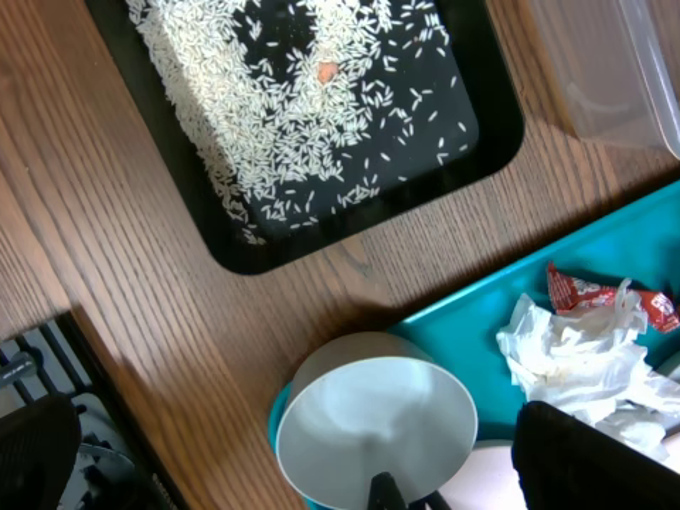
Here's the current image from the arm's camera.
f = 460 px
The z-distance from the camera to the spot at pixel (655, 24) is 28.4 cm.
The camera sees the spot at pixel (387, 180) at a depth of 29.4 cm.
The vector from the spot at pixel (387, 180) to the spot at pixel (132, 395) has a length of 23.8 cm.
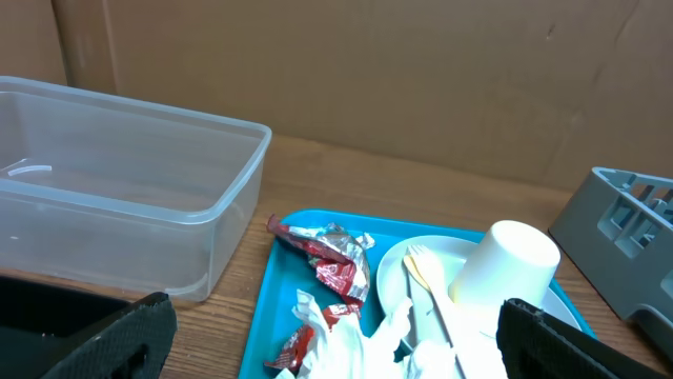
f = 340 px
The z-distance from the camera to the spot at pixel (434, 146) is 60.6 cm.
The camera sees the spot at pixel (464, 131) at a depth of 58.7 cm.
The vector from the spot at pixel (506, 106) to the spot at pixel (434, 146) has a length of 13.0 cm.
